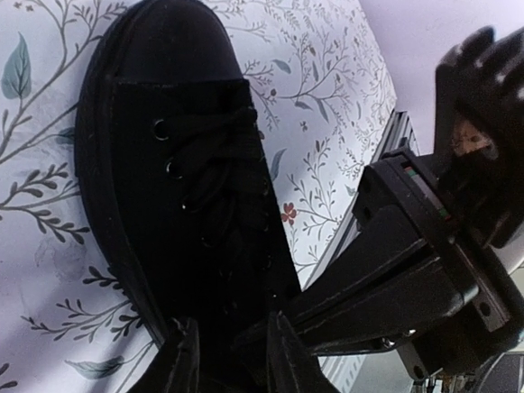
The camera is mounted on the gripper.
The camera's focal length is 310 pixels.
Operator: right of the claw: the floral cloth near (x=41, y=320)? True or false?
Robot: false
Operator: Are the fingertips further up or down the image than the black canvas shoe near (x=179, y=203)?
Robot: In the image, the fingertips appear further down.
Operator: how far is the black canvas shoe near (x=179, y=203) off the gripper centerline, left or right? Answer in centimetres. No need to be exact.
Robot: Approximately 2 centimetres to the left.
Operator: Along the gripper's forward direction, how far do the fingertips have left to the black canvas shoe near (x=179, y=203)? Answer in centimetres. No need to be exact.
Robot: Roughly 4 centimetres ahead of the tips.
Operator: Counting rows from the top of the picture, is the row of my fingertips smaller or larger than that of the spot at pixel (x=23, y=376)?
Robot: The row number is smaller for the fingertips.
